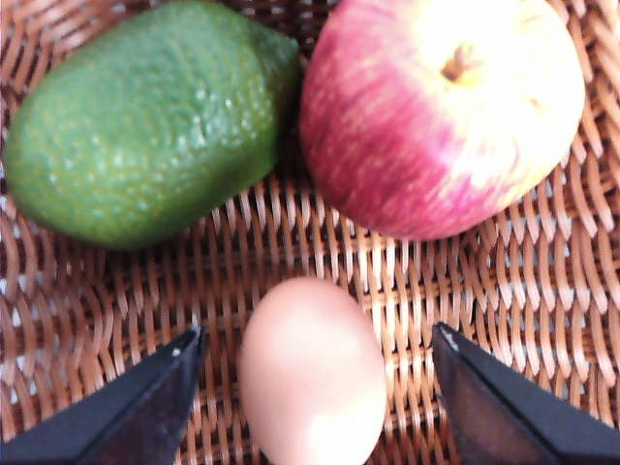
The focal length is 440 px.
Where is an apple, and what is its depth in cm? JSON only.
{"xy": [442, 106], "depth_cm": 9.4}
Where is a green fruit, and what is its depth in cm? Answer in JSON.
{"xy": [160, 120], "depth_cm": 10.1}
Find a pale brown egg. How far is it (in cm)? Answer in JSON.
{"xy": [311, 362], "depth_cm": 12.1}
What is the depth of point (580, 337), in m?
0.14
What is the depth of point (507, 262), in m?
0.16
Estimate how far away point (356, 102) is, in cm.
9.7
